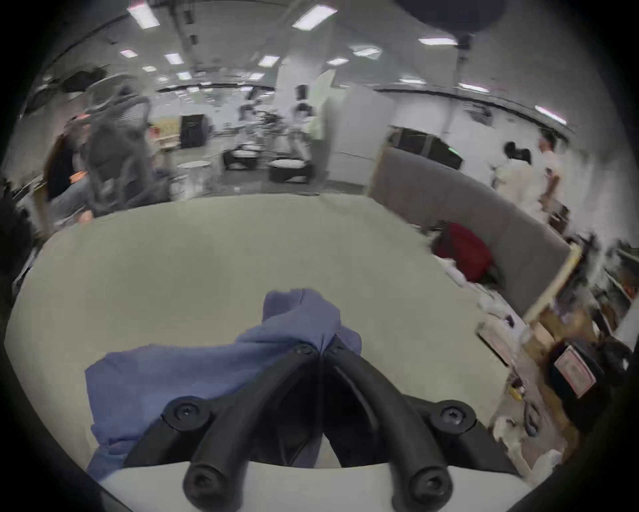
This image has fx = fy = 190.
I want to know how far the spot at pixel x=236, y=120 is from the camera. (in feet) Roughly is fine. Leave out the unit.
8

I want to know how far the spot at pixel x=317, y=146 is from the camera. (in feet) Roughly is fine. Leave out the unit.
10

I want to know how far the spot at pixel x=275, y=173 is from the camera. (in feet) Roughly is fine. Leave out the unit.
8

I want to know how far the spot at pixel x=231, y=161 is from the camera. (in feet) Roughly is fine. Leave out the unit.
9

